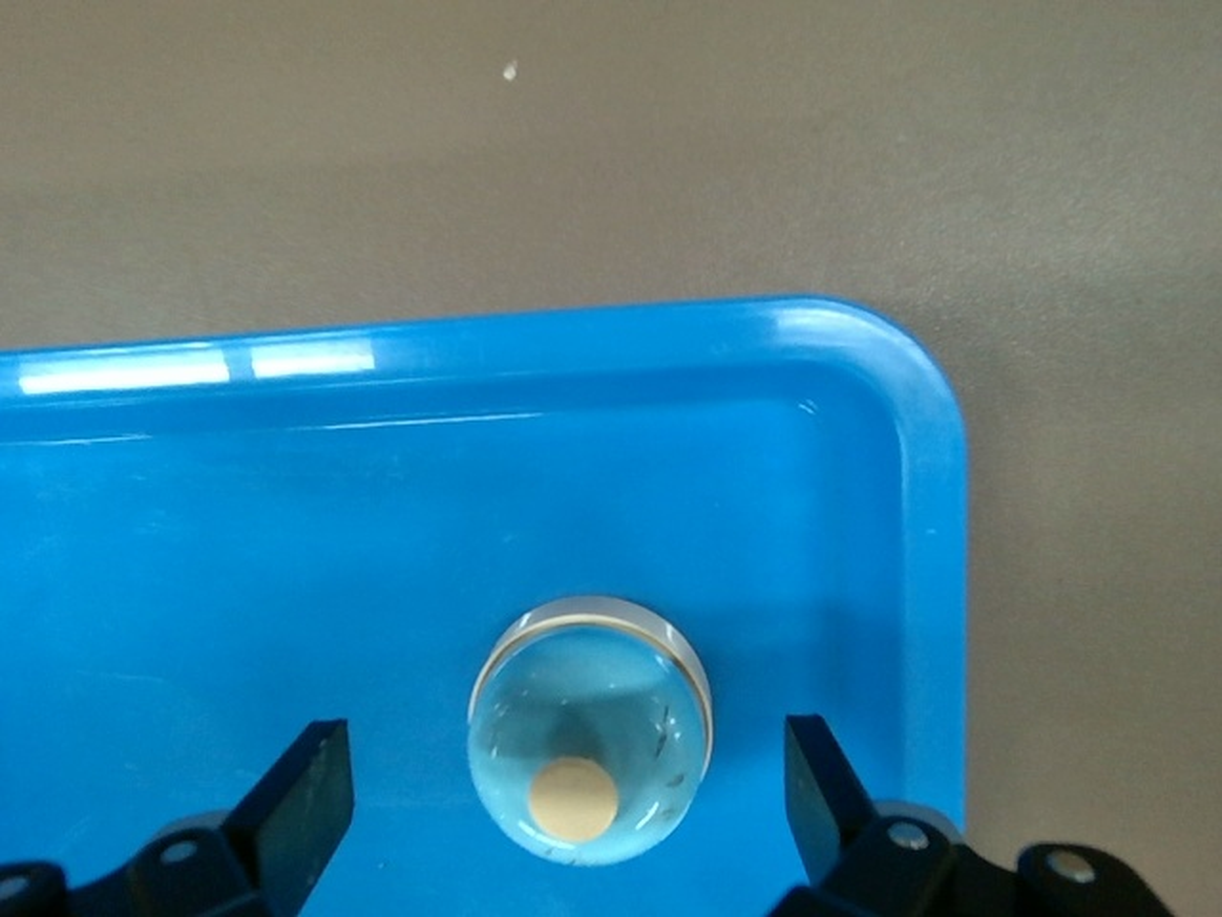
direction to move the blue tray at pixel [382, 554] to reach the pale blue domed bell, left or right: right
Vertical direction of the pale blue domed bell from the blue tray at pixel [382, 554] in the frame: down
